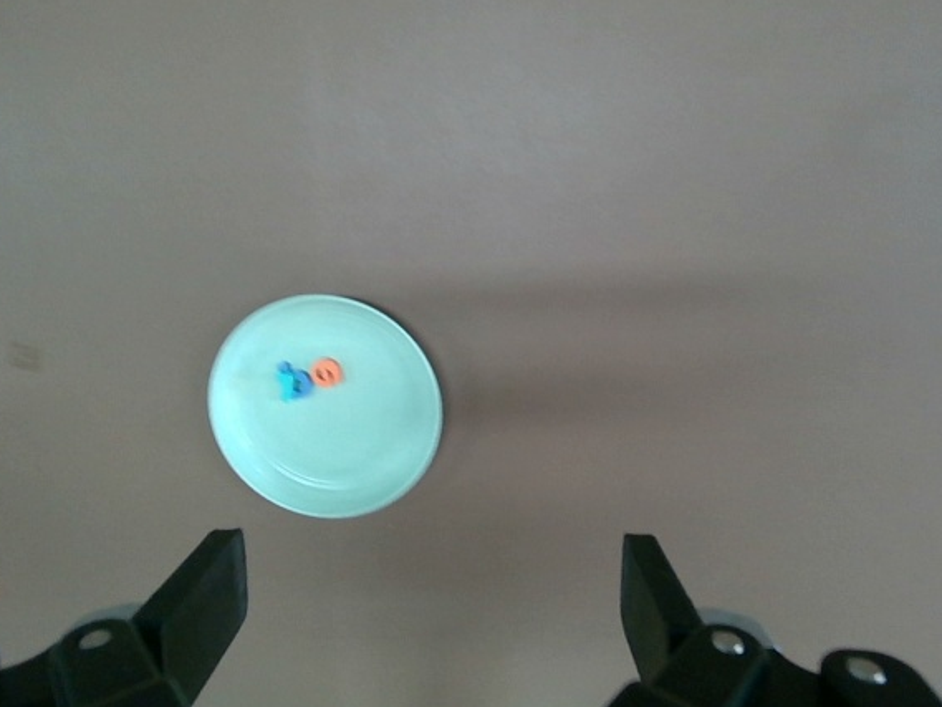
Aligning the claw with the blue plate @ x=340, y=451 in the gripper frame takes 112 millimeters to the left and 106 millimeters down.
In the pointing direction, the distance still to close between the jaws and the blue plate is 397 millimeters.
